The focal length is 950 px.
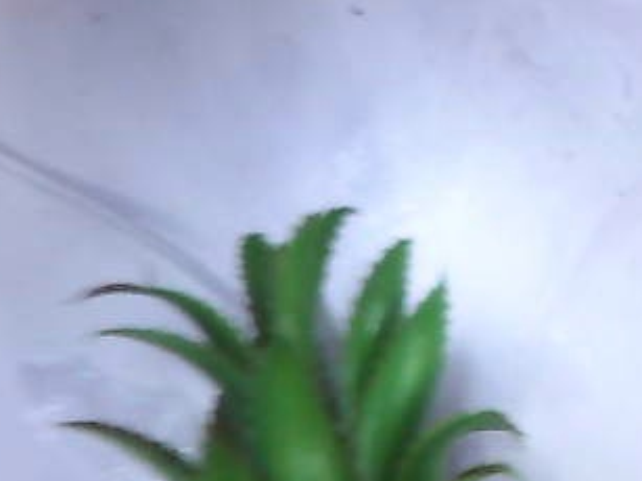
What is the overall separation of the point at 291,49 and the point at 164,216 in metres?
0.056

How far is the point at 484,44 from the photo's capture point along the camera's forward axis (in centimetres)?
25.1

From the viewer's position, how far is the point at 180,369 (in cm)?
25.2

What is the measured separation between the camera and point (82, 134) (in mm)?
265

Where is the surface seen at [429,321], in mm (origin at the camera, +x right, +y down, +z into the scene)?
(22, 16, 191)

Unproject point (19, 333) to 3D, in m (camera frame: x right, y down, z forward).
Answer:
(-0.077, 0.024, 0.260)

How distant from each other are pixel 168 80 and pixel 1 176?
1.99 inches

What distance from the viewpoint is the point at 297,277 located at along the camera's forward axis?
19.1cm

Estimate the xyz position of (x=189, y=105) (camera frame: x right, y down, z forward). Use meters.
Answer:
(-0.035, -0.036, 0.261)

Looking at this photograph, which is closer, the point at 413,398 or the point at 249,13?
the point at 413,398

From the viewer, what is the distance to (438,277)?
244 mm

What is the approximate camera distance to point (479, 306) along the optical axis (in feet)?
0.792

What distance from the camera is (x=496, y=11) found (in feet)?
0.826

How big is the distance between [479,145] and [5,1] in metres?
0.135

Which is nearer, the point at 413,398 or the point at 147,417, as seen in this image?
the point at 413,398

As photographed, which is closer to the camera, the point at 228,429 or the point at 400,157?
the point at 228,429

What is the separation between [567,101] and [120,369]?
5.35 inches

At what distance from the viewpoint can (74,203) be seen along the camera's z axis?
262 mm

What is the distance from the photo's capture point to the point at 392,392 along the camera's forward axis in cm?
18.6

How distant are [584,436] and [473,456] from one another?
0.029 meters

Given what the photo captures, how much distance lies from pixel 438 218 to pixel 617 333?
0.181 feet
